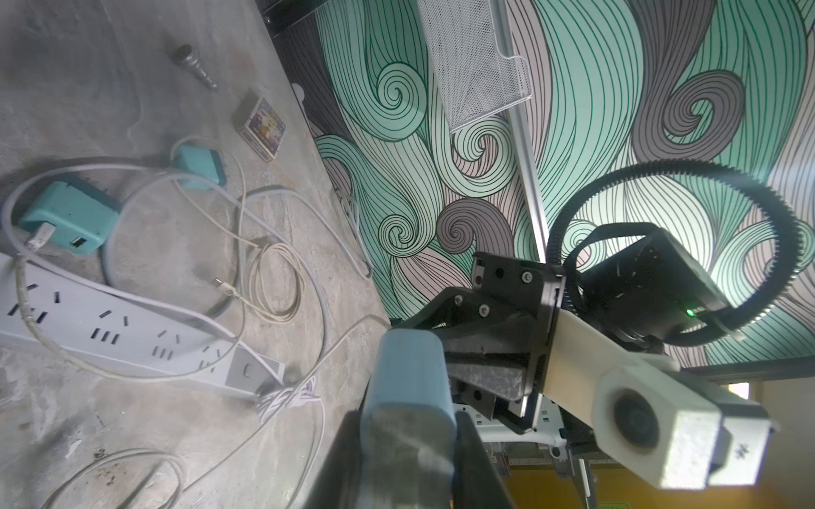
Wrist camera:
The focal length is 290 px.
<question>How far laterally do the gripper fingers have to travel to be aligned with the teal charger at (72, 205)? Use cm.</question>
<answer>left: 25.7 cm</answer>
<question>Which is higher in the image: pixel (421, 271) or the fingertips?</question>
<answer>pixel (421, 271)</answer>
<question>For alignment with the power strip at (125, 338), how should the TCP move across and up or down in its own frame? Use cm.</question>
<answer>left: 22.5 cm and down: 7.0 cm</answer>
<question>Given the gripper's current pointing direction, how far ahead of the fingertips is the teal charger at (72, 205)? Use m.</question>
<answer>around 0.154 m</answer>
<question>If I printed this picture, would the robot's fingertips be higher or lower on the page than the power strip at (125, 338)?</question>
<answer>lower</answer>
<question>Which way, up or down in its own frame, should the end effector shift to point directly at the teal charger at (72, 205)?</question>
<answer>up</answer>
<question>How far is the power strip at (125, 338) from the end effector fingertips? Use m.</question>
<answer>around 0.264 m</answer>
